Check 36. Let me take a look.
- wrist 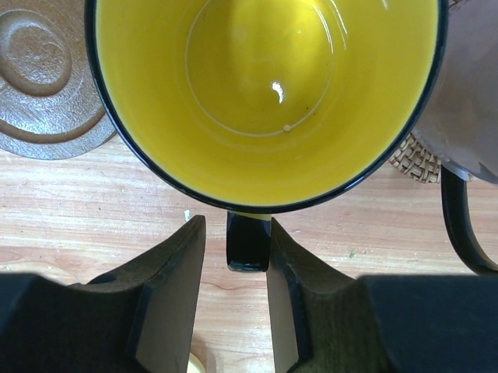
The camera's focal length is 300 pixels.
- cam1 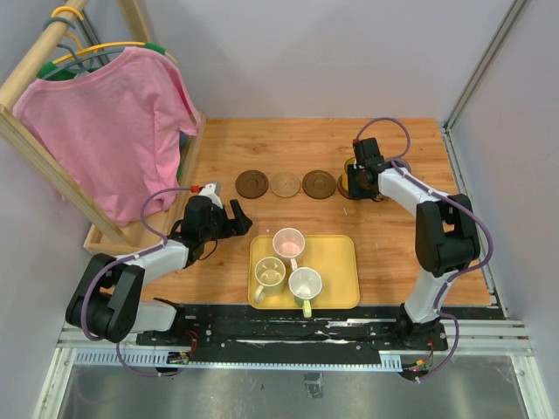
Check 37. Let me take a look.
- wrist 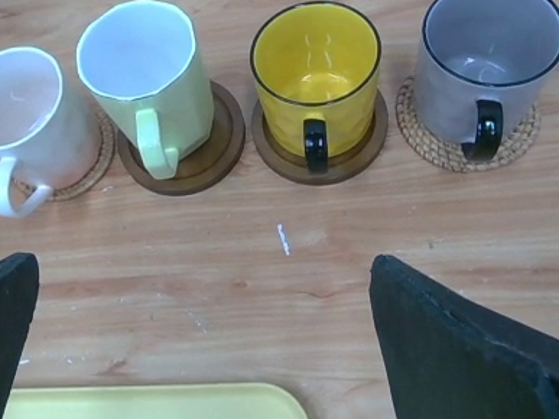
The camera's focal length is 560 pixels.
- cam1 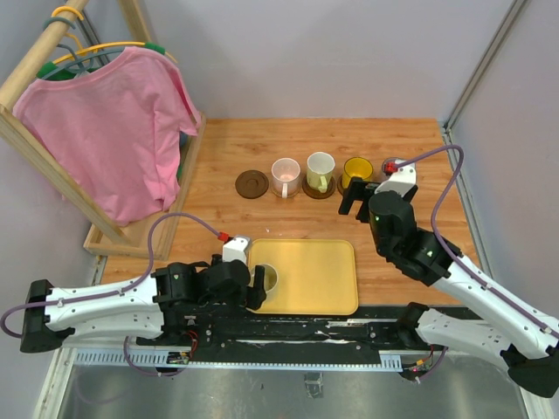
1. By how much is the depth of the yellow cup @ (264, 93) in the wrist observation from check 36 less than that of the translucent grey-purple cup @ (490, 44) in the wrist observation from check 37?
10.4 inches.
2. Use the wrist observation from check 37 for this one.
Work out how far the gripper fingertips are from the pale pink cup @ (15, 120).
14.7 inches.
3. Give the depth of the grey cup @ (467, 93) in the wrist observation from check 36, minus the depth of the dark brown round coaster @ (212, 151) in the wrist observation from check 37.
-13.9 inches.
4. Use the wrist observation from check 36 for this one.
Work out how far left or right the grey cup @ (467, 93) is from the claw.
3.4 inches right.
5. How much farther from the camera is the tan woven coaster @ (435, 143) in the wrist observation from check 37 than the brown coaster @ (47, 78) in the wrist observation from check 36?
10.9 inches.
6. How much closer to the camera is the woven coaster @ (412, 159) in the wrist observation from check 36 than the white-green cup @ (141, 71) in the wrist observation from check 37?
9.6 inches.
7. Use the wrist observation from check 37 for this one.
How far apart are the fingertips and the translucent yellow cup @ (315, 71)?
13.3 inches.
